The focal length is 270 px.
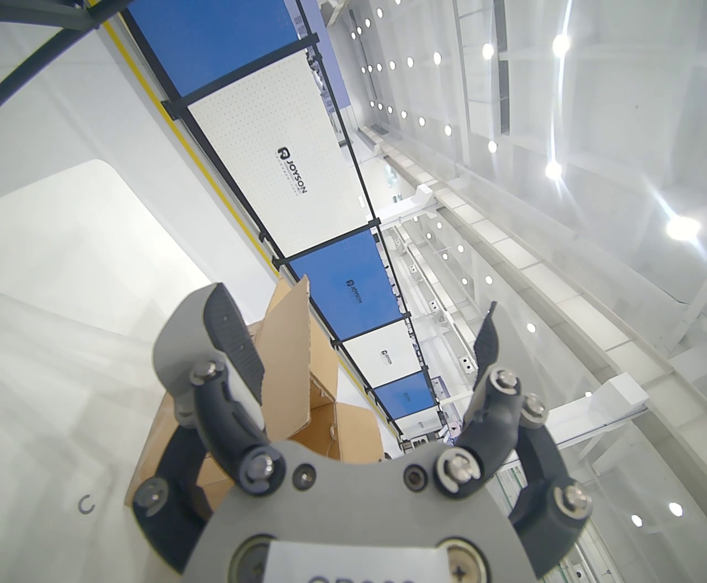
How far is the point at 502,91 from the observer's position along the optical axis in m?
4.154

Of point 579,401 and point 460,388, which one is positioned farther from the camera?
point 460,388

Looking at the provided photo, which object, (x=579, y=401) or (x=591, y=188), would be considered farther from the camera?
(x=579, y=401)

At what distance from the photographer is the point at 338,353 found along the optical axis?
4087 millimetres

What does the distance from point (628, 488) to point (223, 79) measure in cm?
859.4

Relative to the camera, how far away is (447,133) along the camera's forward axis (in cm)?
592.7

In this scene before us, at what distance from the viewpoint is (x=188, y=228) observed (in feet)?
5.482

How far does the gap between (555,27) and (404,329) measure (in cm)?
438.9

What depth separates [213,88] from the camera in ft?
6.065

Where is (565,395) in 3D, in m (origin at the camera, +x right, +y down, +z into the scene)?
(4.524, 2.272, 5.568)

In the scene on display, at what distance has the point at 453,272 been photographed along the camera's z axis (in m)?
7.697

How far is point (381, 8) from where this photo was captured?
5.557 meters

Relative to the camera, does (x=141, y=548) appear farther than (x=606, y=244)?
No

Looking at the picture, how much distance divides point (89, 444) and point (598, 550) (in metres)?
8.395

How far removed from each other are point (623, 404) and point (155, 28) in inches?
288.97

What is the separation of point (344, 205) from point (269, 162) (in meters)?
0.784

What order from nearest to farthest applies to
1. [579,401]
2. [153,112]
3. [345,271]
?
1. [153,112]
2. [345,271]
3. [579,401]

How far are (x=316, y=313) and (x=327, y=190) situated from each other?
168.9cm

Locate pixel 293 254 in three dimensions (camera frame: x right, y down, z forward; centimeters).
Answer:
(-72.1, -41.0, 290.3)

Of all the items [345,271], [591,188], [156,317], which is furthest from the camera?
[591,188]

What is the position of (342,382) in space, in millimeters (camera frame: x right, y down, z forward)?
(-240, 1292, 3750)

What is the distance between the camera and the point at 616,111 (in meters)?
2.799

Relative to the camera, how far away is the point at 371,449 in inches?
24.16
